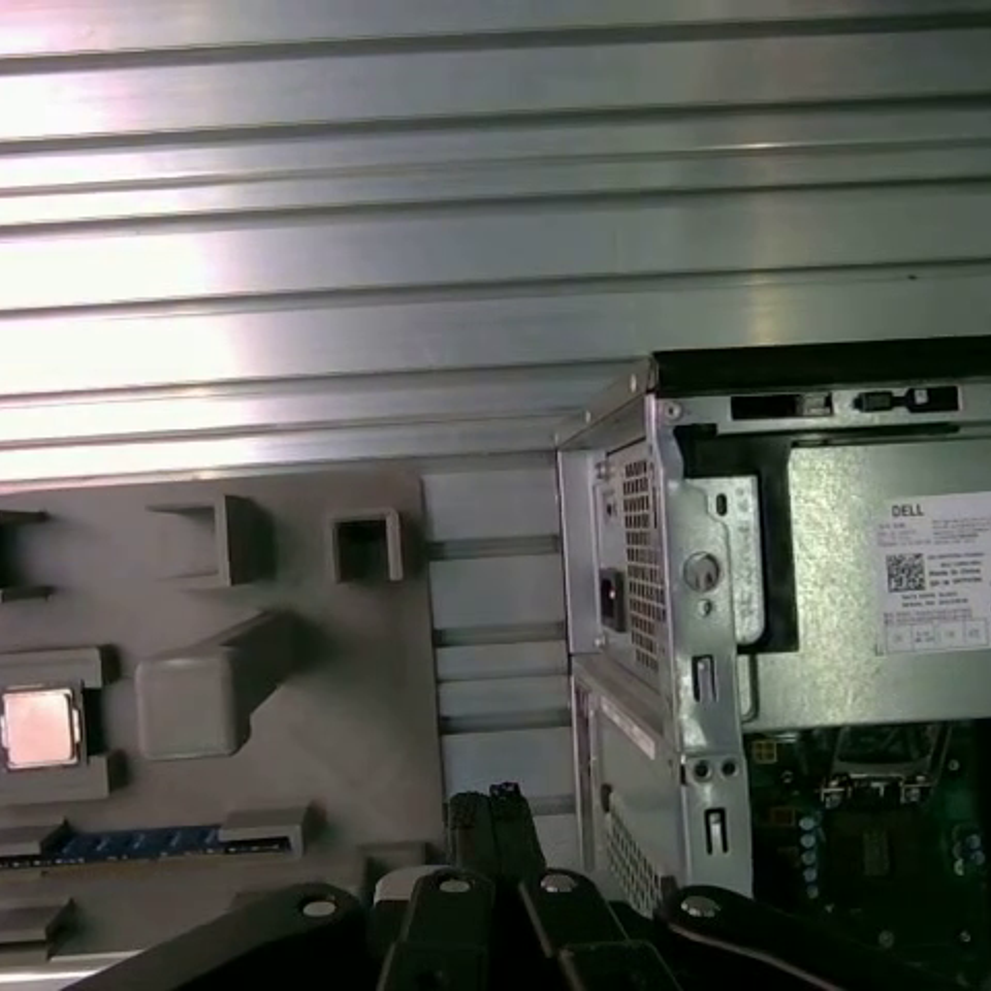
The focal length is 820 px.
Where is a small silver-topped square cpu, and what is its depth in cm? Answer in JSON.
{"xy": [40, 717], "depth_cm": 35.4}
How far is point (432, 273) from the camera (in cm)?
38.3
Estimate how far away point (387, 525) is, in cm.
34.8
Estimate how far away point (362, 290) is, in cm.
38.2
